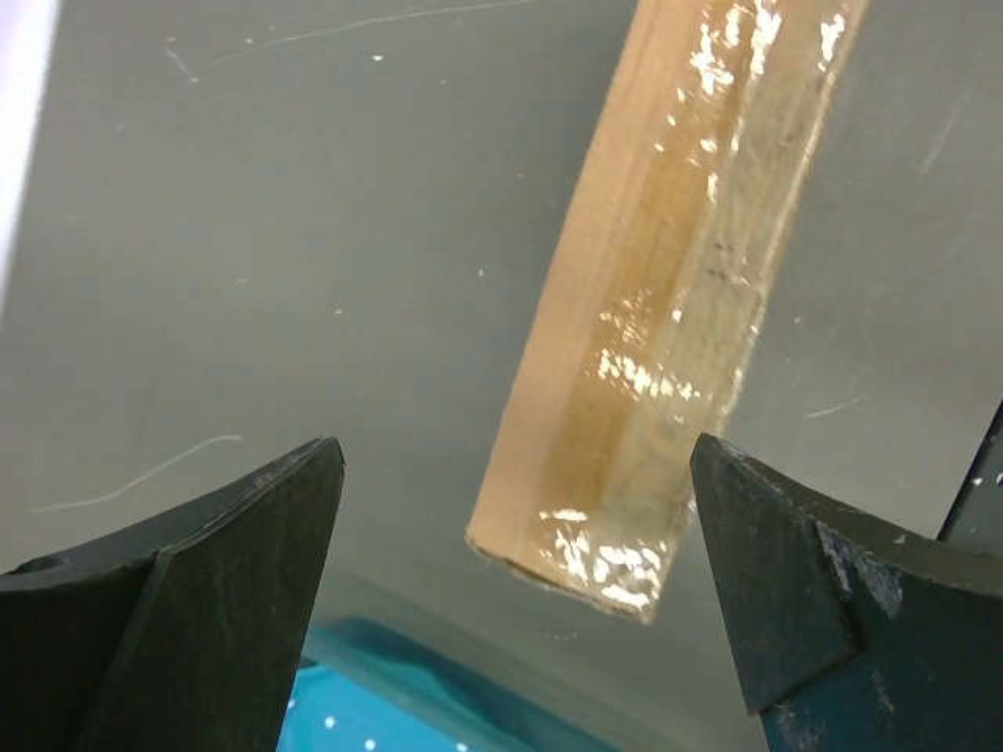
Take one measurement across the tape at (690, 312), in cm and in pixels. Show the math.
Real size ≈ 6.1 cm
Edge pixels: (557, 246), (763, 314)
Size in pixels = √((763 − 557)² + (314 − 246)²) = 217 px
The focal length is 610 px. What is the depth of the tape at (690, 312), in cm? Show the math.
Distance = focal length × real size / size in pixels = 610 × 6.1 / 217 = 17.1 cm
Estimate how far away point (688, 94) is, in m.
0.168
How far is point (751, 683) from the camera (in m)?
0.114
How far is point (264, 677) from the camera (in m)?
0.107
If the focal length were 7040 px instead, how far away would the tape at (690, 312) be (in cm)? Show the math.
Distance = focal length × real size / size in pixels = 7040 × 6.1 / 217 = 197.9 cm
